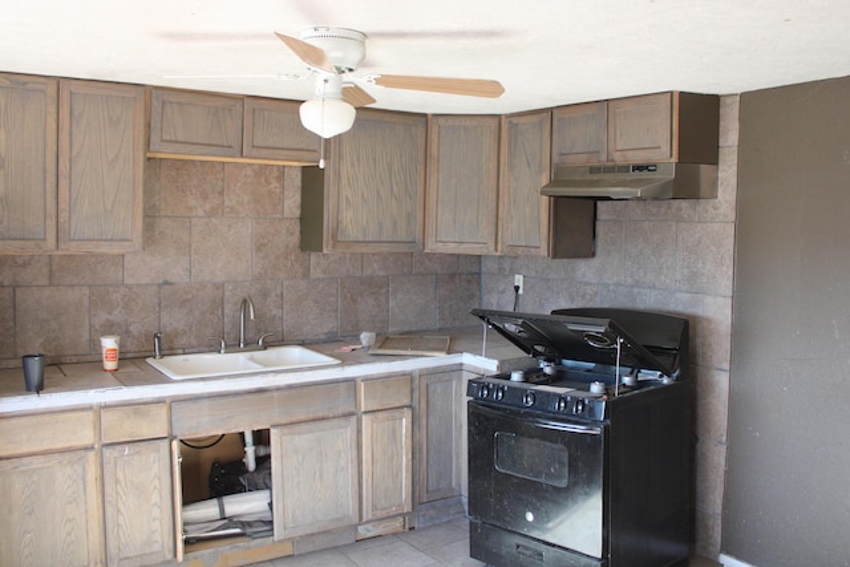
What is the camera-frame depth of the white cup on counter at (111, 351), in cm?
352.1
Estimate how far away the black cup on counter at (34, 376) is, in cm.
308.6
